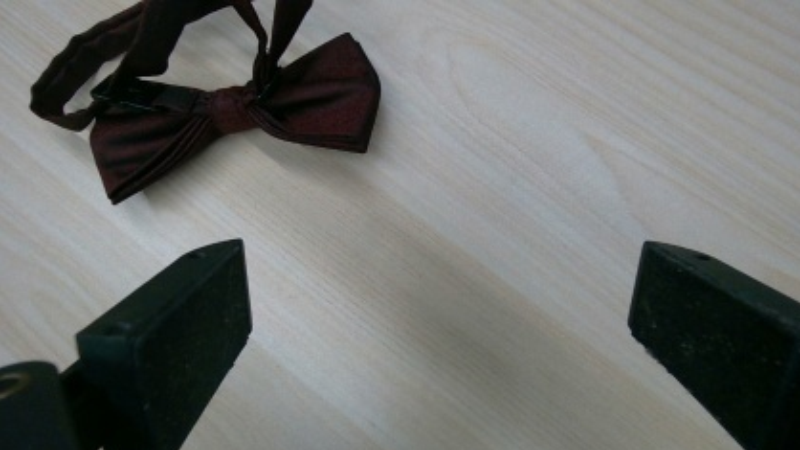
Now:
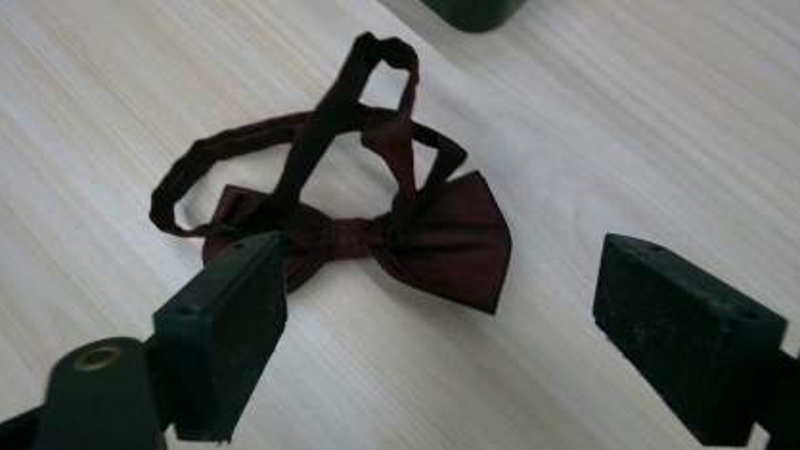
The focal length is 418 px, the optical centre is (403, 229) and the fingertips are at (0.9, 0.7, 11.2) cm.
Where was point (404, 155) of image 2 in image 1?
[249, 5]
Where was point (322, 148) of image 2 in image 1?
[185, 16]
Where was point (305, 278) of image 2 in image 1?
[190, 150]
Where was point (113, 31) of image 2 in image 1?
out of view
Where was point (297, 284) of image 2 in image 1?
[183, 156]
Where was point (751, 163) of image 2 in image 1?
out of view
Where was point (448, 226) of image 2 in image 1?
[320, 81]
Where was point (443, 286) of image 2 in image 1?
[314, 130]
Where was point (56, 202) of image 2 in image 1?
out of view
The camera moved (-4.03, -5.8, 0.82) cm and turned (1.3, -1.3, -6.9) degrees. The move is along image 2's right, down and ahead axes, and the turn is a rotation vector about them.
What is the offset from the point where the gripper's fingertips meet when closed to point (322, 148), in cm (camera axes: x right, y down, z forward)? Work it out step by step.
In image 1: (185, 16)
Lens distortion: small
Without the rotation = (185, 16) rotated by (-1.3, 1.3, 6.9) degrees = (225, 7)
Disparity in y = 7 - 148 = -141 px
Pixels from centre = 7 - 229 = -222 px
Depth = (focal length · move down - pixels from centre · move ahead) / disparity = (418 · (-5.8) - (-222) · 0.82) / (-141) = (-2424.4 - (-182.04)) / (-141) = -2242.36 / (-141) = 15.9 cm
Right of the camera = (x - centre x) · depth / focal length = (322 - 403) · 15.9 / 418 = -3.1 cm
Down from the camera = (y - centre y) · depth / focal length = (148 - 229) · 15.9 / 418 = -3.1 cm
Offset = (right, down, depth) - fingertips = (-3.1, -3.1, 15.9) - (0.9, 0.7, 11.2) = (-4.0, -3.8, 4.7) cm
Between the fingers? no
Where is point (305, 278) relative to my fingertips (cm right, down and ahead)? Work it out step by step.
In image 1: (190, 150)
Lens distortion: small
Without the rotation = (190, 150) rotated by (-1.3, 1.3, 6.9) degrees = (213, 137)
Disparity in y = 137 - 278 = -141 px
Pixels from centre = 137 - 229 = -92 px
Depth = (focal length · move down - pixels from centre · move ahead) / disparity = (418 · (-5.8) - (-92) · 0.82) / (-141) = (-2424.4 - (-75.44)) / (-141) = -2348.96 / (-141) = 16.7 cm
Right of the camera = (x - centre x) · depth / focal length = (305 - 403) · 16.7 / 418 = -3.9 cm
Down from the camera = (y - centre y) · depth / focal length = (278 - 229) · 16.7 / 418 = 2.0 cm
Offset = (right, down, depth) - fingertips = (-3.9, 2.0, 16.7) - (0.9, 0.7, 11.2) = (-4.8, 1.3, 5.5) cm
Between the fingers? no
